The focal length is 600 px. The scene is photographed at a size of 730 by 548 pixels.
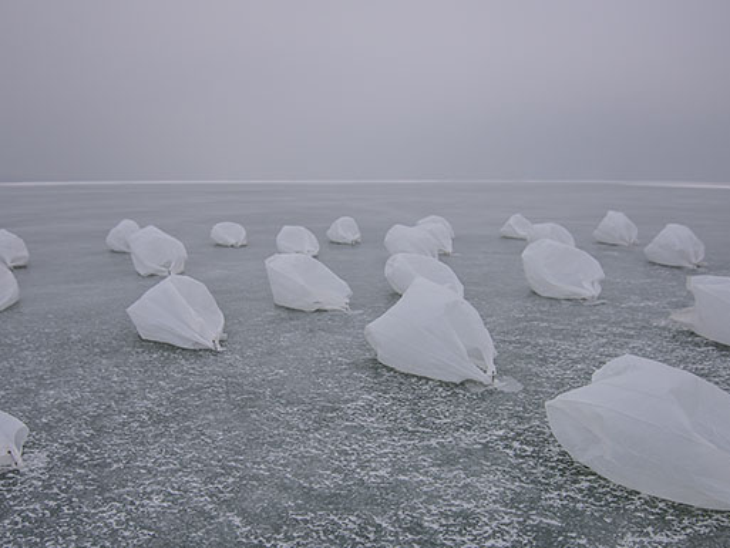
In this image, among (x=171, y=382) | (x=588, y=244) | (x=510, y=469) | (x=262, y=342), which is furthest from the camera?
(x=588, y=244)

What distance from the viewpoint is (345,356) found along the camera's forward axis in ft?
8.28

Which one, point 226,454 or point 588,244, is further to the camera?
point 588,244

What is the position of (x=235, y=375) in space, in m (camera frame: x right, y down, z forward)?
(-0.50, 0.39, 2.28)

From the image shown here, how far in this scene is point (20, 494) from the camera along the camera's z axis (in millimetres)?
1413

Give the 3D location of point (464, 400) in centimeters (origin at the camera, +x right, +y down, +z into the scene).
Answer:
(33, 43, 204)

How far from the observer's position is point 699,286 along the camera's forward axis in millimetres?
2792

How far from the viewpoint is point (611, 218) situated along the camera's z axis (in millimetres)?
6014

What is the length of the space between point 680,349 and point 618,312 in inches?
26.0

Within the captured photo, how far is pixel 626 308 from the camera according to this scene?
3.43 metres

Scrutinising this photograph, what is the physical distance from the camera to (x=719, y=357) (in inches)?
101

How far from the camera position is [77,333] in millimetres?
2829

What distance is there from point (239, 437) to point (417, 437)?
0.52 meters

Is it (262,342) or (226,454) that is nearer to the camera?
(226,454)

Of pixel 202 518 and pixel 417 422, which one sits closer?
pixel 202 518

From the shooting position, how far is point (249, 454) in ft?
5.38

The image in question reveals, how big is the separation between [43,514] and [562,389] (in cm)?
166

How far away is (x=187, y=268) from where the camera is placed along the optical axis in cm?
459

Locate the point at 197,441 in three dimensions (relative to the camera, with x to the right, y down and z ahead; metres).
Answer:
(-0.49, 0.49, 1.71)

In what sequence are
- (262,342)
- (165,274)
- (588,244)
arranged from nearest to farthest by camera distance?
(262,342), (165,274), (588,244)

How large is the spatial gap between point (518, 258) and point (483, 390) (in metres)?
3.22

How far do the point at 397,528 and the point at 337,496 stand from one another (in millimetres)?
187

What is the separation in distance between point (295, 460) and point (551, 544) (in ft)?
2.21
